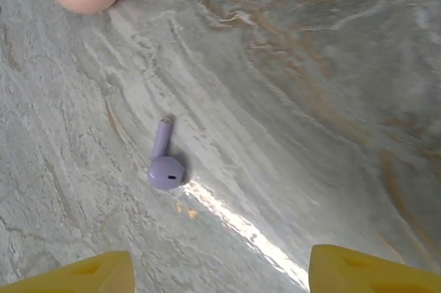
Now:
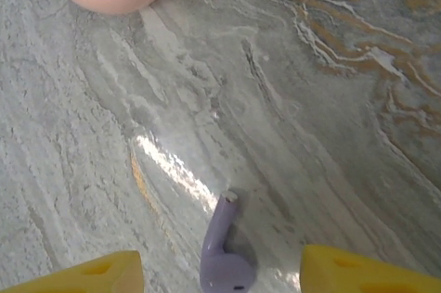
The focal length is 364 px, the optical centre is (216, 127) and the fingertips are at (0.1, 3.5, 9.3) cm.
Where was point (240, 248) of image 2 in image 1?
[176, 156]
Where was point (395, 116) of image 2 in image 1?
[254, 50]
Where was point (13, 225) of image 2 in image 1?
[34, 174]
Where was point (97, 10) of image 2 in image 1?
[81, 12]
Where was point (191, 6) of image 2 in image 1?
[137, 3]
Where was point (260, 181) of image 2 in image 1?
[184, 108]
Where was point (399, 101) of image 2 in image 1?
[256, 41]
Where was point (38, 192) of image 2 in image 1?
[50, 146]
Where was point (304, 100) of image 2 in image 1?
[204, 50]
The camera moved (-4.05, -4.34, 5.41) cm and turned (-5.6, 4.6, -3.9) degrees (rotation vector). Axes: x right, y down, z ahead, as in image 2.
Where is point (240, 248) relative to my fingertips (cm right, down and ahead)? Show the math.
Same point in image 1: (176, 156)
Lens distortion: small
With the camera's turn undone = (176, 156) rotated by (5.6, -4.6, 3.9) degrees = (146, 117)
Shift in y = 117 − 248 = -131 px
Pixels from centre = 117 − 127 = -10 px
Depth = (focal length × move down − pixels from centre × move ahead) / shift = (364 × (-4.34) − (-10) × 5.41) / (-131) = (-1579.76 − (-54.1)) / (-131) = -1525.66 / (-131) = 11.6 cm
Right of the camera = (x − centre x) × depth / focal length = (240 − 216) × 11.6 / 364 = 0.8 cm
Down from the camera = (y − centre y) × depth / focal length = (248 − 127) × 11.6 / 364 = 3.9 cm
Offset = (right, down, depth) − fingertips = (0.8, 3.9, 11.6) − (0.1, 3.5, 9.3) = (0.7, 0.4, 2.3) cm
Between the fingers? no
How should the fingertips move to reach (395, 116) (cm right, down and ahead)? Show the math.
Same point in image 1: (254, 50)
Lens distortion: small
With the camera's turn undone = (254, 50) rotated by (5.6, -4.6, 3.9) degrees = (232, 14)
Shift in x = 232 − 395 = -163 px
Pixels from centre = 232 − 216 = 16 px
Depth = (focal length × move right − pixels from centre × move ahead) / shift = (364 × (-4.05) − 16 × 5.41) / (-163) = (-1474.2 − 86.56) / (-163) = -1560.76 / (-163) = 9.6 cm
Right of the camera = (x − centre x) × depth / focal length = (395 − 216) × 9.6 / 364 = 4.7 cm
Down from the camera = (y − centre y) × depth / focal length = (116 − 127) × 9.6 / 364 = -0.3 cm
Offset = (right, down, depth) − fingertips = (4.7, -0.3, 9.6) − (0.1, 3.5, 9.3) = (4.6, -3.8, 0.3) cm
Between the fingers? no
